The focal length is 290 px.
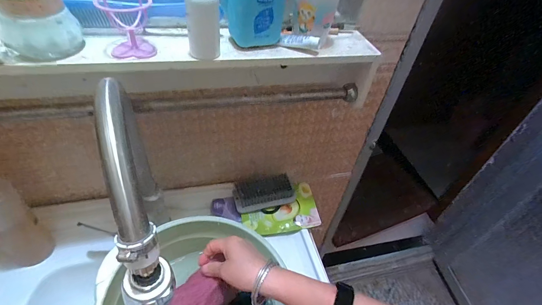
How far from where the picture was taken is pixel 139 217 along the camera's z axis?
0.769 feet

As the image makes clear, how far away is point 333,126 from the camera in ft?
2.047

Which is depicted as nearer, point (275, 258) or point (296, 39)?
point (296, 39)

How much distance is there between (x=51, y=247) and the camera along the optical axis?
534mm

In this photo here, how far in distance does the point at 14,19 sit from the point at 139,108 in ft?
0.483

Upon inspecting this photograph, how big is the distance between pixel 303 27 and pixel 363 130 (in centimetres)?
33.8

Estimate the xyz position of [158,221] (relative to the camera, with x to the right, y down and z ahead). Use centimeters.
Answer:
(-23.0, 14.1, 58.5)

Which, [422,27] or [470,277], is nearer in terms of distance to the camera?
[422,27]

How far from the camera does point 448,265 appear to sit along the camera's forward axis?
1.252 m

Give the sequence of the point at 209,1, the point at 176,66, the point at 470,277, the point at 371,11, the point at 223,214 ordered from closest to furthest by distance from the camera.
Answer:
the point at 209,1, the point at 176,66, the point at 371,11, the point at 223,214, the point at 470,277

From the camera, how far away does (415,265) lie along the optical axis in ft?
4.501

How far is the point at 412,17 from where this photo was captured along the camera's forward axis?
19.22 inches

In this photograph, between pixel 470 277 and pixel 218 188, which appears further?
pixel 470 277

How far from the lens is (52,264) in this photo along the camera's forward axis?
52.1 cm

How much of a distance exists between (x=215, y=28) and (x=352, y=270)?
128.5cm

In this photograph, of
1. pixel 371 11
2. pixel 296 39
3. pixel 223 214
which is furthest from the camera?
pixel 223 214

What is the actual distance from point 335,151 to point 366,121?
0.100m

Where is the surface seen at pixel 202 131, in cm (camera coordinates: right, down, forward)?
(-13.0, -3.9, 54.8)

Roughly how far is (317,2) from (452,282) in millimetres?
1393

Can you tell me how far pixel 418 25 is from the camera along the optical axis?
0.502 meters

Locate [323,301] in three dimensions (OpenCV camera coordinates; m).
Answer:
(0.063, 0.179, 0.344)

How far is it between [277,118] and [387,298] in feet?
3.863

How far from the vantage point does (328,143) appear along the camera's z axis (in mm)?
662
